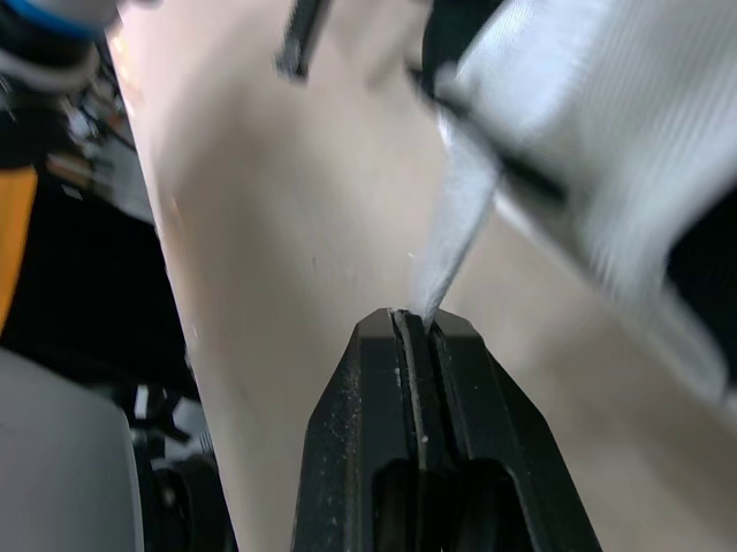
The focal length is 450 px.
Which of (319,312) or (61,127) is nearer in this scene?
(319,312)

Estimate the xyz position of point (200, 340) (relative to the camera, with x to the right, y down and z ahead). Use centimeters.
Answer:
(-8.3, 3.0, 22.4)

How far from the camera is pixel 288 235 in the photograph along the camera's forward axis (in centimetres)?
20.1

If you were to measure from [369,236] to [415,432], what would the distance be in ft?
0.38

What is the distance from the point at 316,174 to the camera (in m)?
0.20

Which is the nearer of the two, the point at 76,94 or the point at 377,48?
the point at 377,48

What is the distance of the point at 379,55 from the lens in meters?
0.19

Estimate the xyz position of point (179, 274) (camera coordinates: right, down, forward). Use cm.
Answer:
(-10.9, -0.4, 25.7)

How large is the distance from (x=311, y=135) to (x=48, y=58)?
0.452 ft

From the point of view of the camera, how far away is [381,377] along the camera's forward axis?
66mm

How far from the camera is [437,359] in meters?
0.07

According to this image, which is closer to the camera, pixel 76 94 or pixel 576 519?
pixel 576 519

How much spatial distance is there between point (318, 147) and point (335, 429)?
164 millimetres

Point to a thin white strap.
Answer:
(461, 220)

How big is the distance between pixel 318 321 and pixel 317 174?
0.222ft

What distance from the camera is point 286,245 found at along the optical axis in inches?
7.85

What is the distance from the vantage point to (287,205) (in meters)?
0.21

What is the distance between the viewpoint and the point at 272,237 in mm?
208
